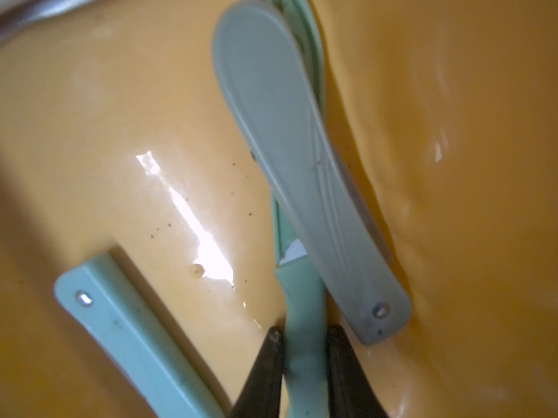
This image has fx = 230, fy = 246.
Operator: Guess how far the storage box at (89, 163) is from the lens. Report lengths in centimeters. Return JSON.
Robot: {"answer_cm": 8.6}
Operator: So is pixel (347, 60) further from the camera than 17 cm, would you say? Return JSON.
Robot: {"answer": false}
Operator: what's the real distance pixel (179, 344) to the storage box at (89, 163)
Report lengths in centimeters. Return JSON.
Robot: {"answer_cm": 7.4}
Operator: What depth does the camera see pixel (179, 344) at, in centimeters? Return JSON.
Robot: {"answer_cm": 10.3}
